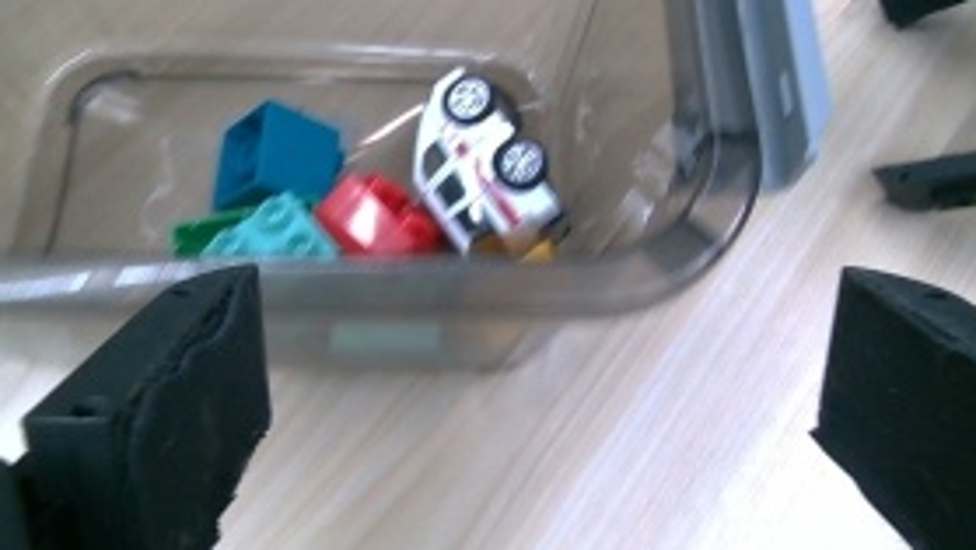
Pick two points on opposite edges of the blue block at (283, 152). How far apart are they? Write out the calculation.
Real size ≈ 4.2 cm
Edge pixels: (221, 157), (340, 148)
Size in the image = √((340 - 221)² + (157 - 148)²) = 119 px
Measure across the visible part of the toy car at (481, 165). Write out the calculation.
Real size ≈ 3.9 cm
Edge pixels: (424, 206), (525, 136)
Size in the image = √((525 - 424)² + (206 - 136)²) = 123 px
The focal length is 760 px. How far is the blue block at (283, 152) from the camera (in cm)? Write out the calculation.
Depth = focal length · real size / size in the image = 760 · 4.2 / 119 = 26.8 cm
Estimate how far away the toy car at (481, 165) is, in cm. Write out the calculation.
Depth = focal length · real size / size in the image = 760 · 3.9 / 123 = 24.1 cm
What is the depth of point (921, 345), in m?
0.08
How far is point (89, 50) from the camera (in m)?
0.29
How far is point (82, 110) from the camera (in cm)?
28.8
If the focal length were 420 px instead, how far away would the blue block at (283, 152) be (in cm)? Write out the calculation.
Depth = focal length · real size / size in the image = 420 · 4.2 / 119 = 14.8 cm
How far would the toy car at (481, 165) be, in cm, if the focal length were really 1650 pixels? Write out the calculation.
Depth = focal length · real size / size in the image = 1650 · 3.9 / 123 = 52.3 cm
